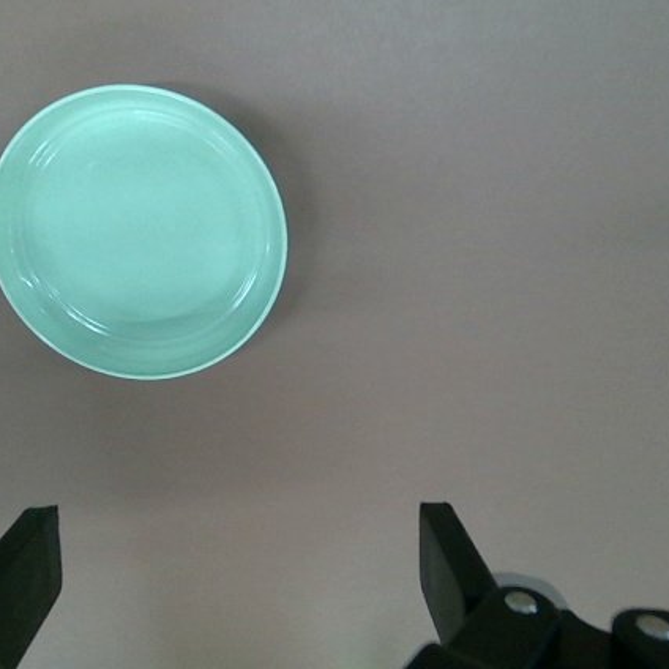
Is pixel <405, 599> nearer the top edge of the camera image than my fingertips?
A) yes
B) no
B) no
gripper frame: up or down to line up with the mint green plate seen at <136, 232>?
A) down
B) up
B) up
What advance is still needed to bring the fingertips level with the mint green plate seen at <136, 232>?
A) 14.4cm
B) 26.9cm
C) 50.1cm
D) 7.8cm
B) 26.9cm
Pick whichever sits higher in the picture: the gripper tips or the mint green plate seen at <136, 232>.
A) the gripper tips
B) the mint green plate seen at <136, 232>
B) the mint green plate seen at <136, 232>
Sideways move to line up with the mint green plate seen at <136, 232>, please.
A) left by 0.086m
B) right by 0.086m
A) left by 0.086m
